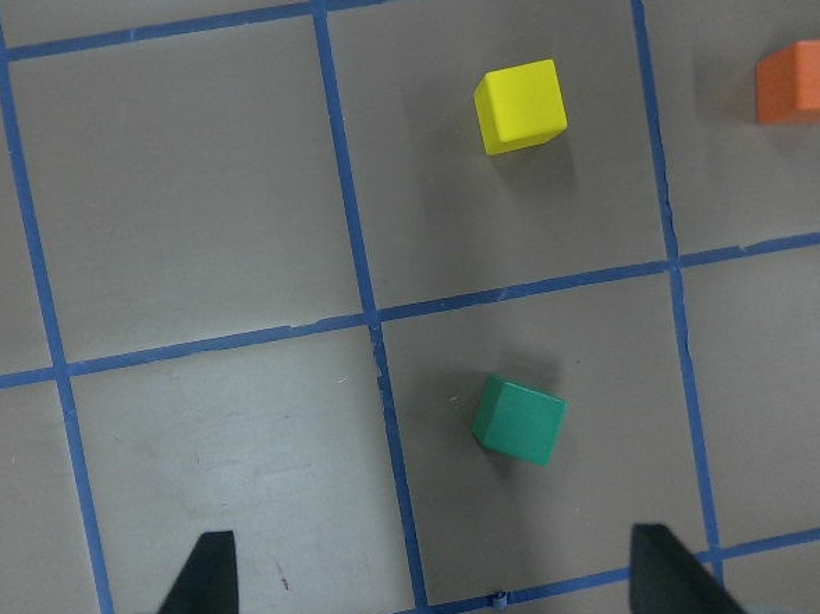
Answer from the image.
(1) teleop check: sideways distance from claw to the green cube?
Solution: right by 8.3 cm
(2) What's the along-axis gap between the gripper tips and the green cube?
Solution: about 28.8 cm
